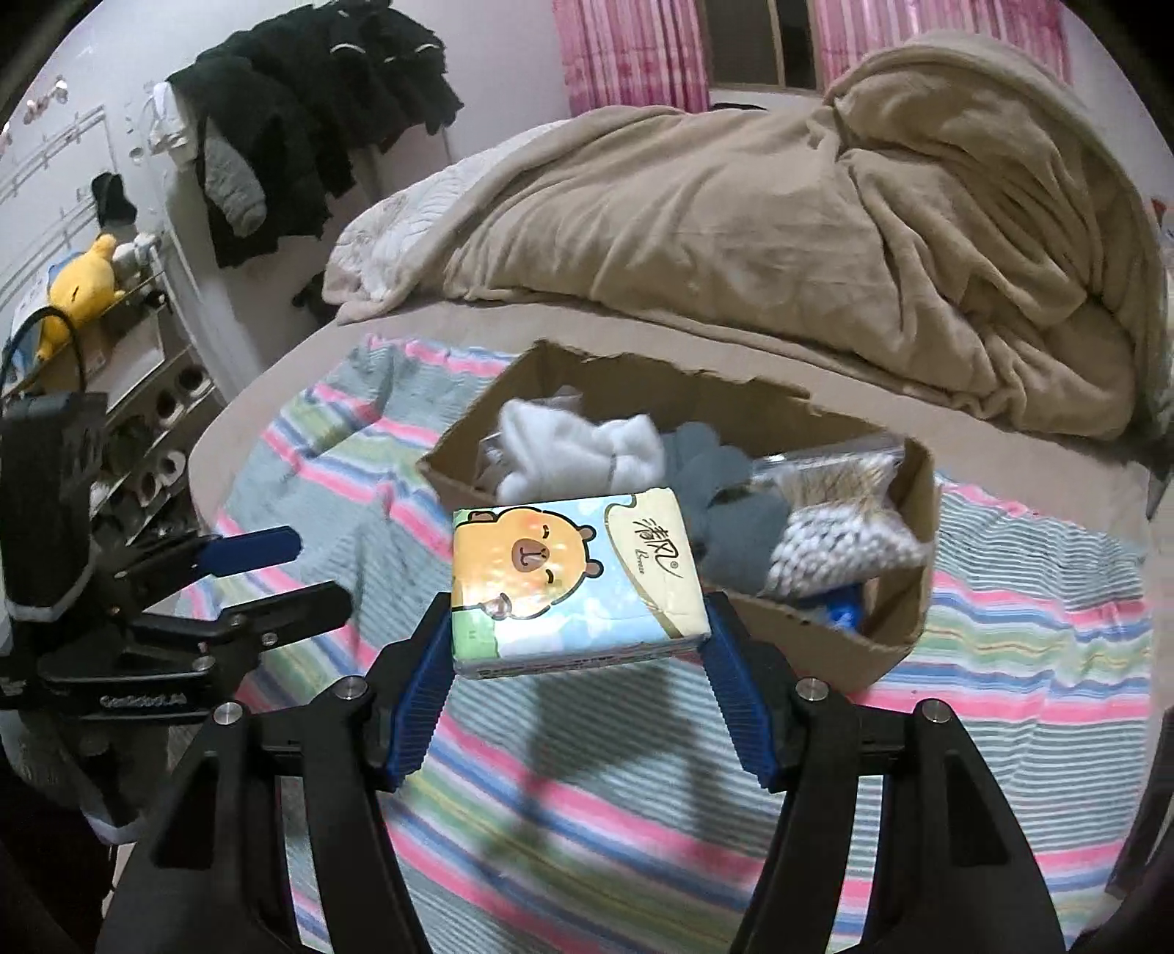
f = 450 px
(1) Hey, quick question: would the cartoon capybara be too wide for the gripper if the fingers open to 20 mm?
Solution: yes
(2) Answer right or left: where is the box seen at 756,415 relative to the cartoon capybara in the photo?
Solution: right
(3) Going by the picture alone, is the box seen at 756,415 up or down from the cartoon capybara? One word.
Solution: up
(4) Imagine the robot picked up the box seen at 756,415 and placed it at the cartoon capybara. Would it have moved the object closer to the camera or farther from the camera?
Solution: closer
